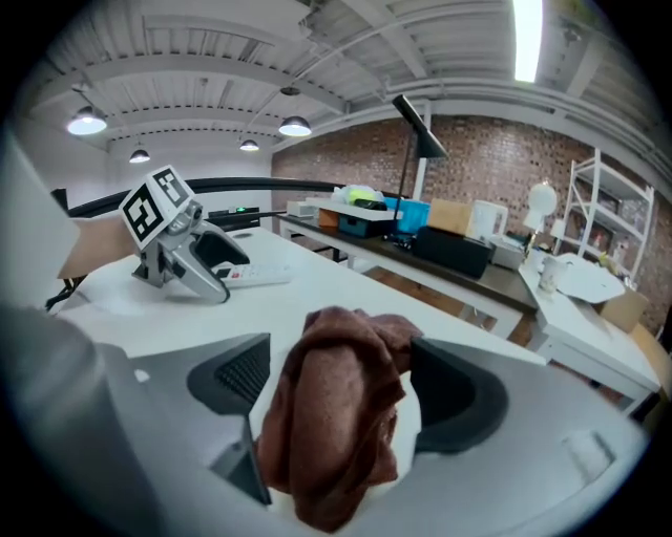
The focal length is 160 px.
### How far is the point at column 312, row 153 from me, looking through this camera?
3.68 m

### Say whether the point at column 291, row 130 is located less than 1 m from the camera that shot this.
no

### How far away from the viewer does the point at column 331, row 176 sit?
3.42 m

